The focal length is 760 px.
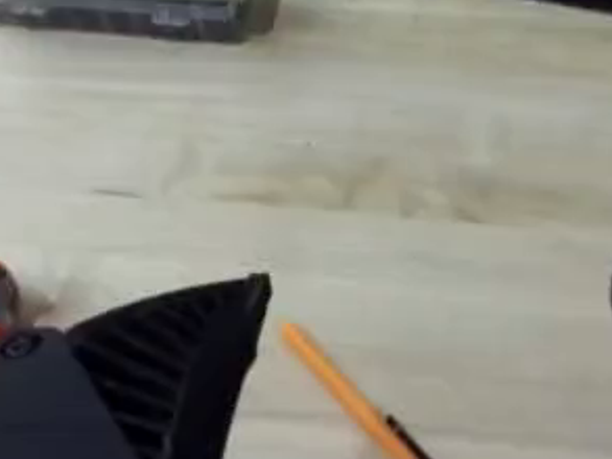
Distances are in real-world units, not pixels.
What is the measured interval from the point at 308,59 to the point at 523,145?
16.9cm

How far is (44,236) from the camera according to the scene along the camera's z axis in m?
0.503

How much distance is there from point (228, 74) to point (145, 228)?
0.134 m

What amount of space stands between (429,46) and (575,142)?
13.2cm

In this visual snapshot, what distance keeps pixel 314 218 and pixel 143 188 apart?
0.114 m

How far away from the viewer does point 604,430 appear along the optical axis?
387 millimetres

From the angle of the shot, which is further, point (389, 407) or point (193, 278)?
point (193, 278)

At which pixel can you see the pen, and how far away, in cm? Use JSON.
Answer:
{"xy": [354, 403], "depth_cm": 40.9}

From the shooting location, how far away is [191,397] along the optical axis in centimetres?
14.2

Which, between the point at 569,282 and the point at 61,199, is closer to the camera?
the point at 569,282

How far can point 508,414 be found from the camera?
400mm

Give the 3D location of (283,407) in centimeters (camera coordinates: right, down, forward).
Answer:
(-1.1, 9.7, 42.2)

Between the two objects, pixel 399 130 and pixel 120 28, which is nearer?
pixel 399 130

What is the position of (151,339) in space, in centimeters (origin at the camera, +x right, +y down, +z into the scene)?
(-3.0, 2.2, 15.8)

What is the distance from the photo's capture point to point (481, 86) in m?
0.523

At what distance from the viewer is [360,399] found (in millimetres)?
409

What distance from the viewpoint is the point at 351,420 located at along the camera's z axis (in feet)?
1.353

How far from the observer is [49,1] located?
0.574m
